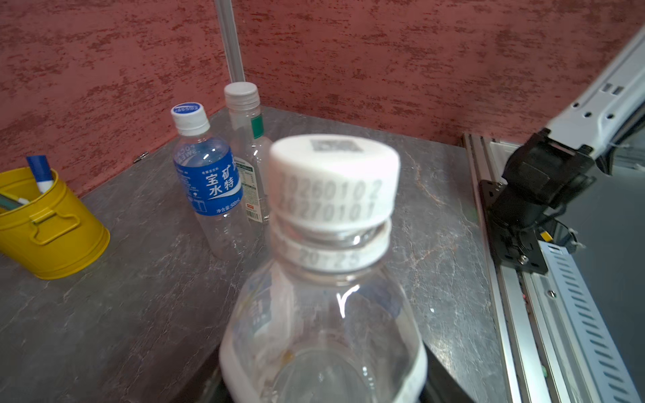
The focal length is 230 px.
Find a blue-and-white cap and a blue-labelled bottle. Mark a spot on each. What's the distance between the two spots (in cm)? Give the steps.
Blue-and-white cap: at (189, 117), depth ≈ 22.0 cm
Blue-labelled bottle: at (209, 181), depth ≈ 24.9 cm
Offset in the image plane ≈ 5.7 cm
Depth offset = 24.9 − 22.0 = 2.9 cm
Straight-line distance = √(offset in the image plane² + depth offset²) = √(5.7² + 2.9²) = 6.4 cm
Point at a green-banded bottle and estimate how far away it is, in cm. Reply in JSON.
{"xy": [247, 121], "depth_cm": 28.7}
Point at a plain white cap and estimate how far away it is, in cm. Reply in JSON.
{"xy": [241, 93], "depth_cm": 26.7}
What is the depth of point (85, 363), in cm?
25.2
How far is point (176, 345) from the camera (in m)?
0.267
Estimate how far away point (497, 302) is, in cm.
31.8
